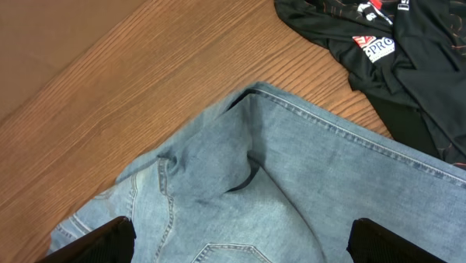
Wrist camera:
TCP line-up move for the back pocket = 2.5 cm left, 24.5 cm down
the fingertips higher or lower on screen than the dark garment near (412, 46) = lower
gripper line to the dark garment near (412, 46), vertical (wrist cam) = 4.6 cm up
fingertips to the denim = 28.7 cm
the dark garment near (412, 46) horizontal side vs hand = right
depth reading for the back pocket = 36.8 cm
